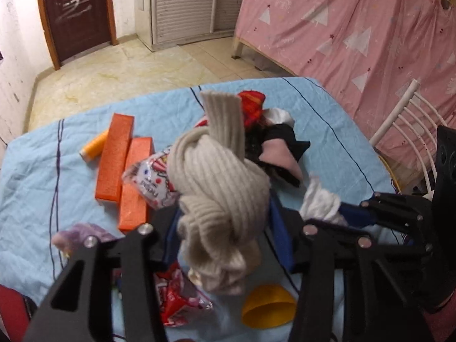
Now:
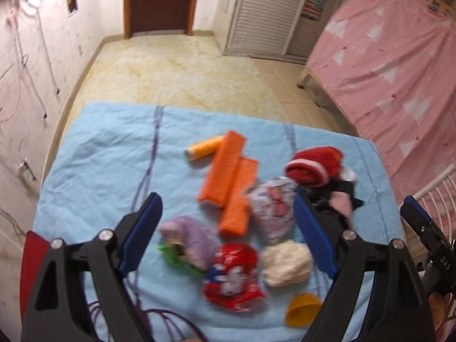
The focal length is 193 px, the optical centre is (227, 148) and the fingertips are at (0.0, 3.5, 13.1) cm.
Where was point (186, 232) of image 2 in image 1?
[74, 243]
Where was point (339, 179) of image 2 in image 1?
[266, 126]
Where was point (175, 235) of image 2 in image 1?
[63, 248]
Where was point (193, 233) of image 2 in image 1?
[83, 243]
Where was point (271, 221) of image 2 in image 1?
[166, 200]
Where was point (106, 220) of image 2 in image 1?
[35, 250]
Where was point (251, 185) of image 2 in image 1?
[135, 165]
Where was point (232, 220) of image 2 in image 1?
[126, 217]
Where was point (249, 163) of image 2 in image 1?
[141, 143]
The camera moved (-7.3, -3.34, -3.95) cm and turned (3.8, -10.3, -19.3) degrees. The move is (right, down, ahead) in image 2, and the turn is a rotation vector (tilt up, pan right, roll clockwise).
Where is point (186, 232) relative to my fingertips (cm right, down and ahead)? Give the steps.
In image 1: (74, 243)
Lens distortion: too large to triangulate
Depth ≈ 14.6 cm
Right of the camera ≈ -3.4 cm
Down from the camera ≈ 6.9 cm
From the fingertips = (right, down, depth) − fingertips = (-3.4, 6.9, 14.6) − (0.0, 3.5, 13.1) = (-3.4, 3.4, 1.5) cm
Is that point where the fingertips would close? no
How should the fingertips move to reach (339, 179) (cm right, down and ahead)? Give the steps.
In image 1: (266, 126)
Lens distortion: too large to triangulate
Depth ≈ 22.5 cm
Right of the camera ≈ 15.0 cm
Down from the camera ≈ 4.2 cm
From the fingertips = (right, down, depth) − fingertips = (15.0, 4.2, 22.5) − (0.0, 3.5, 13.1) = (15.0, 0.7, 9.4) cm
Is that point where the fingertips would close? no
